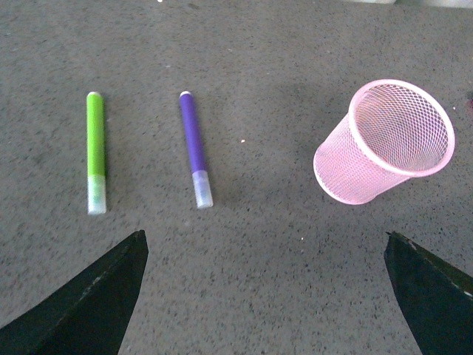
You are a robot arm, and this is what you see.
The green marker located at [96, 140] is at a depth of 295 millimetres.
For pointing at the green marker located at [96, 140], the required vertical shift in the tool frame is down.
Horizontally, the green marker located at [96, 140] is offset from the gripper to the left.
